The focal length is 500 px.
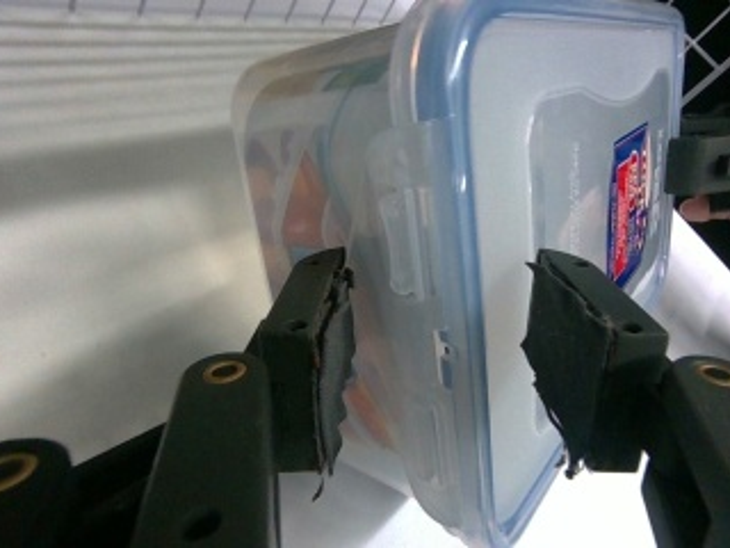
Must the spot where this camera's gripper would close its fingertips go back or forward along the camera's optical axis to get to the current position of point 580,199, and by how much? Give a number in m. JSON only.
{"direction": "forward", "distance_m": 0.044}

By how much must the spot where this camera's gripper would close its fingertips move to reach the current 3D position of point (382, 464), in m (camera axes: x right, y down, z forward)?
(-0.011, 0.050, 0.036)

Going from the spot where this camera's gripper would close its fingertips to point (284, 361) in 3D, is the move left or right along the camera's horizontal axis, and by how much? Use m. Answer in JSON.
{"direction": "left", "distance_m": 0.029}

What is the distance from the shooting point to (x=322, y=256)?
10.7 cm

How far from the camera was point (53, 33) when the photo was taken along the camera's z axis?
0.581 feet

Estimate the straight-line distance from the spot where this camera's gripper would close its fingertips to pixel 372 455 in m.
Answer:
0.060

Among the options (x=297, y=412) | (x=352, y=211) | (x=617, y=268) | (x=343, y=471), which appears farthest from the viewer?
(x=617, y=268)

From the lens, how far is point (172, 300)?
146mm

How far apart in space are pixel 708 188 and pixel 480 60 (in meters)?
0.177

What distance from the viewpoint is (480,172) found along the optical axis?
0.091m

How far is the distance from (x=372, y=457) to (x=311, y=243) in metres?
0.068

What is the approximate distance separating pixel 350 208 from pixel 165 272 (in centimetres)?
7.3

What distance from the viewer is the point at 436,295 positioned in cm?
9.3

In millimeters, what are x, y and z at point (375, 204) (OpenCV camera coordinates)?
(2, -13, 96)

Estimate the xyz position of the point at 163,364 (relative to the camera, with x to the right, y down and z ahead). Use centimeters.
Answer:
(-5.4, 2.4, 13.6)

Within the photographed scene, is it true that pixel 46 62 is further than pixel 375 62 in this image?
Yes

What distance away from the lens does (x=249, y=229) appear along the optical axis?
0.173 metres

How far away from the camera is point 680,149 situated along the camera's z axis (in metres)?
0.208

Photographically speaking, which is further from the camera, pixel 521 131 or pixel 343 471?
pixel 343 471

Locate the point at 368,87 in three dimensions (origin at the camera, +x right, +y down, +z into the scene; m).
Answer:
(0.001, -0.035, 0.092)

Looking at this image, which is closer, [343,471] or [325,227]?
[325,227]

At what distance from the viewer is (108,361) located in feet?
0.424

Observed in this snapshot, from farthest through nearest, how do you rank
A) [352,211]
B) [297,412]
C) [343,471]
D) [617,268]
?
[617,268]
[343,471]
[352,211]
[297,412]

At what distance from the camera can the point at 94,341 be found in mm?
130

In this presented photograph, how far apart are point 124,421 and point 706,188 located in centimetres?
23.6

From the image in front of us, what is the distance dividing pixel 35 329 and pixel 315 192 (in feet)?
0.251

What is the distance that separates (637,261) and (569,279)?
139mm
